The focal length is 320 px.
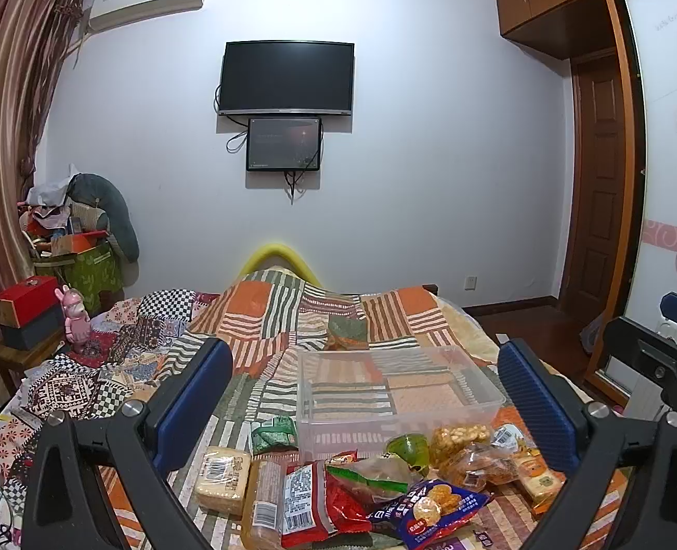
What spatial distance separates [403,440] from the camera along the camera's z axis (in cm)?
32.4

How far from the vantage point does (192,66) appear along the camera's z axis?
1404 millimetres

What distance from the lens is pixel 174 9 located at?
1.228 m

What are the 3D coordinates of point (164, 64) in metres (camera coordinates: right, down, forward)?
(-1.064, -1.192, 1.369)

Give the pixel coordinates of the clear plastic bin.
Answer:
(397,392)

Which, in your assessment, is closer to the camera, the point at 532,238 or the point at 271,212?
the point at 271,212

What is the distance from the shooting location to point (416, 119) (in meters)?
1.677

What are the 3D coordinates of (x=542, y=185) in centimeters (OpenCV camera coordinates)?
(148.3, -63.7, 192.0)

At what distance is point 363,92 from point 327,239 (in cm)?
87.7

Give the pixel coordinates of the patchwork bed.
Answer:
(283, 319)

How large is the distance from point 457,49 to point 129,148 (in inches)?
83.65

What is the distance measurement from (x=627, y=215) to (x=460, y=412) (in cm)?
127.7

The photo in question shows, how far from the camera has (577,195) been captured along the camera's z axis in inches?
72.03

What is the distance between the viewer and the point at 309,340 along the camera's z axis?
0.758 meters

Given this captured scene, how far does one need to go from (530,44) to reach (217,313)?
255.5 centimetres

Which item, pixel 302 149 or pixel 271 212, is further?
pixel 271 212

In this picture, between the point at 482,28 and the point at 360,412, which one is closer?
the point at 360,412

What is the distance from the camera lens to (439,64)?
5.195 feet

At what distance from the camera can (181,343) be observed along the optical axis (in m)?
0.720
